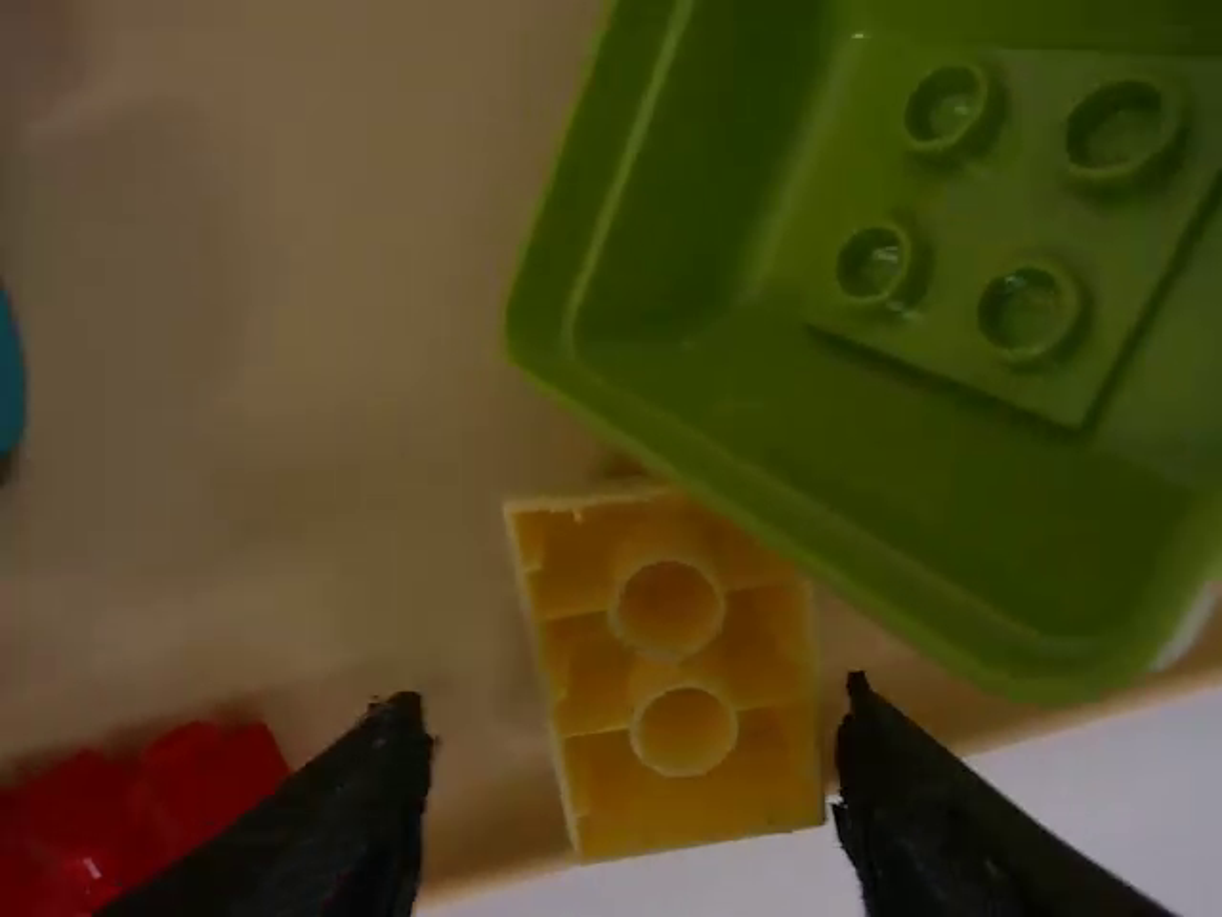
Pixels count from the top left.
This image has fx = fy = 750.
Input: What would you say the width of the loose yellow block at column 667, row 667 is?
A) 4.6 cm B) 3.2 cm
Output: B)
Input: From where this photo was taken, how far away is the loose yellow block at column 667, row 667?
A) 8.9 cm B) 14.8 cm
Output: A)
